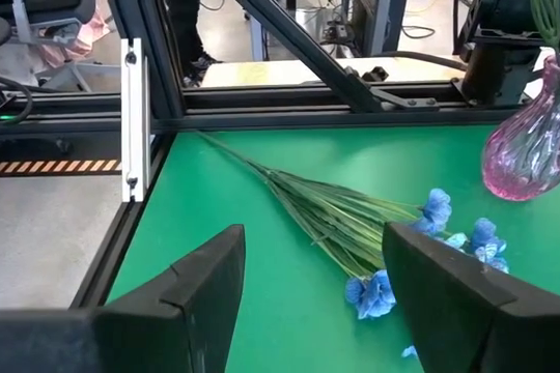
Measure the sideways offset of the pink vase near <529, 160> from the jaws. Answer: right 17.8 centimetres
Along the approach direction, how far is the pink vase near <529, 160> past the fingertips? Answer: 14.5 centimetres
